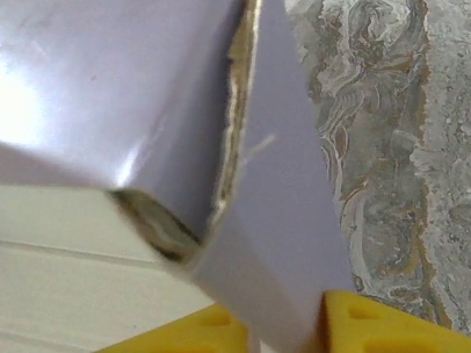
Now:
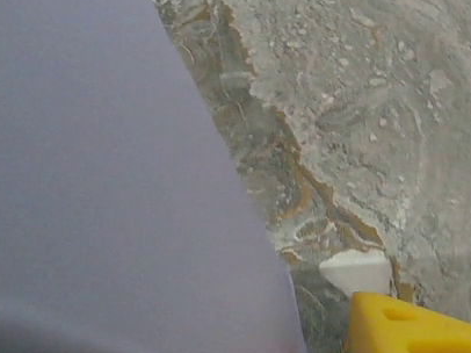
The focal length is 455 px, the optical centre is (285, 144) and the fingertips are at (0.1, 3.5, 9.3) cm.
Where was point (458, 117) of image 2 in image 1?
out of view
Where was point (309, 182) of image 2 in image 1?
[419, 257]
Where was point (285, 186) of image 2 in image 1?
[400, 250]
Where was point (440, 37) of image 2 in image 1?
out of view
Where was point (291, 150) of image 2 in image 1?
[419, 223]
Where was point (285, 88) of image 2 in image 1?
[440, 167]
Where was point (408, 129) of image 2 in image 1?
out of view
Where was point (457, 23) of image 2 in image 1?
out of view
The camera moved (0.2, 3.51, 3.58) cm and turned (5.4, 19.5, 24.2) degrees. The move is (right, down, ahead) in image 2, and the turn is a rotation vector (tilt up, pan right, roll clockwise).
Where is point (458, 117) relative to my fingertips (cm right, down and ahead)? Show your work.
In image 1: out of view, so can't triangulate
Depth: about 14.9 cm
Right of the camera = (x - centre x) * depth / focal length = (458 - 285) * 14.9 / 455 = 5.7 cm
Down from the camera = (y - centre y) * depth / focal length = (117 - 144) * 14.9 / 455 = -0.9 cm
From the fingertips = (right, down, depth) - fingertips = (5.7, -0.9, 14.9) - (0.1, 3.5, 9.3) = (5.6, -4.4, 5.6) cm
Between the fingers? no
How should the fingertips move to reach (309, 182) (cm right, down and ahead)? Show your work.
In image 1: (419, 257)
Lens distortion: small
With the camera's turn undone = (419, 257) rotated by (-5.4, -19.5, -24.2) degrees = (308, 263)
Shift in y = 263 - 182 = 81 px
Pixels from centre = 263 - 144 = 119 px
Depth = (focal length * move down - pixels from centre * move ahead) / shift = (455 * 3.51 - 119 * 3.58) / 81 = (1597.05 - 426.02) / 81 = 1171.03 / 81 = 14.5 cm
Right of the camera = (x - centre x) * depth / focal length = (309 - 285) * 14.5 / 455 = 0.8 cm
Down from the camera = (y - centre y) * depth / focal length = (182 - 144) * 14.5 / 455 = 1.2 cm
From the fingertips = (right, down, depth) - fingertips = (0.8, 1.2, 14.5) - (0.1, 3.5, 9.3) = (0.7, -2.3, 5.2) cm
Between the fingers? no
